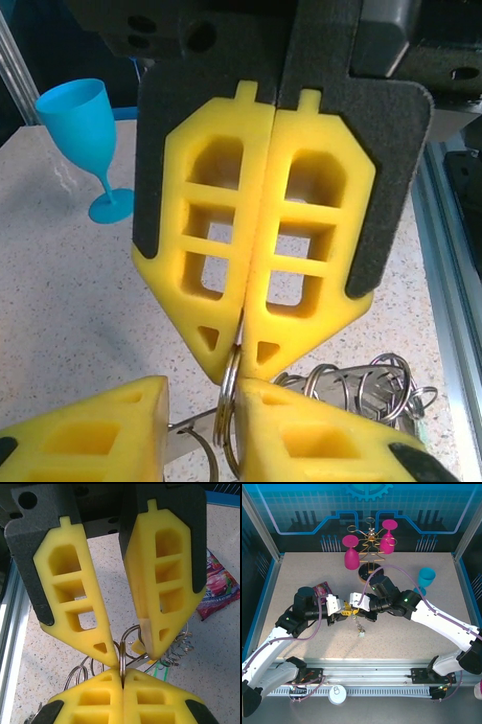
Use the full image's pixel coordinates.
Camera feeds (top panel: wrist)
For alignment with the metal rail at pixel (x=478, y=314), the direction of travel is right.
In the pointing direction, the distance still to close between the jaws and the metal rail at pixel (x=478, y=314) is 23.2 centimetres.
